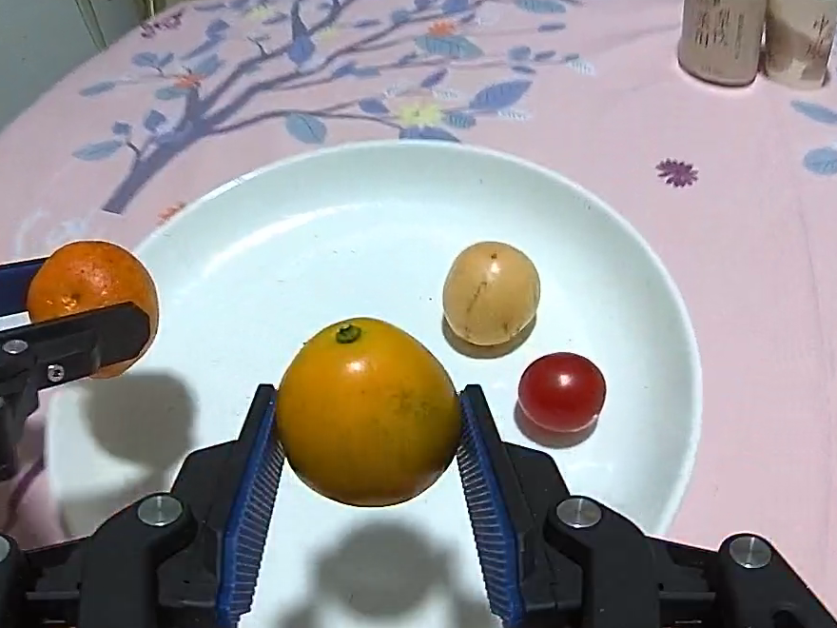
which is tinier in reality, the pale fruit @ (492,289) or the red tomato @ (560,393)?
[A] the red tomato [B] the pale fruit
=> A
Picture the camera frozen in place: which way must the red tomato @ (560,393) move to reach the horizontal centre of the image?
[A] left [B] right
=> A
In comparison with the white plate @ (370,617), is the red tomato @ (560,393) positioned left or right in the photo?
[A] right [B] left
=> A
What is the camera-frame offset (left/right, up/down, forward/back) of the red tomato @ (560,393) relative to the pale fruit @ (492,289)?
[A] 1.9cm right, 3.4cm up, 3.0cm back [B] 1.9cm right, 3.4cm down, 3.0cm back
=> B
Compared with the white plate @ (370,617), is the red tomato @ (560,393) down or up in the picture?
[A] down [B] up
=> B
